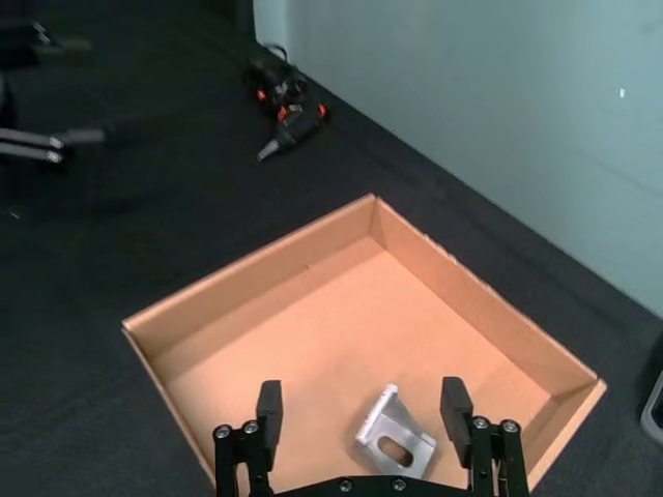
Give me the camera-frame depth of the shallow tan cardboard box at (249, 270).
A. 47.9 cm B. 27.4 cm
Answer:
B. 27.4 cm
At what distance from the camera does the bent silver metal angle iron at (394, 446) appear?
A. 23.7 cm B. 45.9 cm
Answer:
A. 23.7 cm
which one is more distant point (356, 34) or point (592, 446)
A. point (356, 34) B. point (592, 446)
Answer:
A. point (356, 34)
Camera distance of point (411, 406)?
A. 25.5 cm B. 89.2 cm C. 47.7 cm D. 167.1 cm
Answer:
A. 25.5 cm
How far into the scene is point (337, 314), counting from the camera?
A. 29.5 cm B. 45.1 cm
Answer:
A. 29.5 cm
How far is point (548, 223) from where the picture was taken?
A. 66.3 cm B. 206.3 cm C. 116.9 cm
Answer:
A. 66.3 cm
